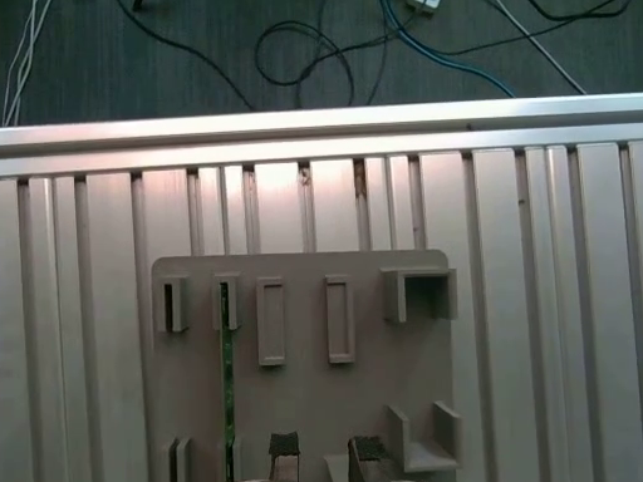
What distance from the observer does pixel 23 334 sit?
0.331 m

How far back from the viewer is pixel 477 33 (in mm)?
1287

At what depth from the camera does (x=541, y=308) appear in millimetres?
368

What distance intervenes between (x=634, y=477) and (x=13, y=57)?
1.414 meters

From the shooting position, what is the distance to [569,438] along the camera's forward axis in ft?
1.183

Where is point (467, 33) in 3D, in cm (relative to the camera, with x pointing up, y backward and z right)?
(51.8, -128.4, 36.4)

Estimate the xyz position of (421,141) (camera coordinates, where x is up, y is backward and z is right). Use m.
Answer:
(0.072, -0.370, 0.072)

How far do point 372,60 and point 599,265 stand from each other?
99.6 centimetres

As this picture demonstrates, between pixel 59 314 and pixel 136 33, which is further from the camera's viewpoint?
pixel 136 33

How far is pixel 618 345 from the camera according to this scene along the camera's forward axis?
0.369 meters

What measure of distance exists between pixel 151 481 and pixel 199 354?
0.313 ft

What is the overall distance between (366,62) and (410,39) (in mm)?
125

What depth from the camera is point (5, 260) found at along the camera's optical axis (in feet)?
1.099

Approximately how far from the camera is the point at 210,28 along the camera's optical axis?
1222mm

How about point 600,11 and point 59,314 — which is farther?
point 600,11

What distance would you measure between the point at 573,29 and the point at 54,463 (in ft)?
4.810

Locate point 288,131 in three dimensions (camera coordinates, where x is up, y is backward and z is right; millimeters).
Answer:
(79, -361, -24)

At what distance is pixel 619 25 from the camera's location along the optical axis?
133.5cm

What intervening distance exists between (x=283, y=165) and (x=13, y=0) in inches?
48.23

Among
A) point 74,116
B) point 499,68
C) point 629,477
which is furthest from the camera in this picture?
point 499,68

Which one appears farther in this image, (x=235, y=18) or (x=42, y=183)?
(x=235, y=18)

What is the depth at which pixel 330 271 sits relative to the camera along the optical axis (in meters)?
0.347

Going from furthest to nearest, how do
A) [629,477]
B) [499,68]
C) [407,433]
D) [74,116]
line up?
[499,68] > [74,116] > [629,477] > [407,433]
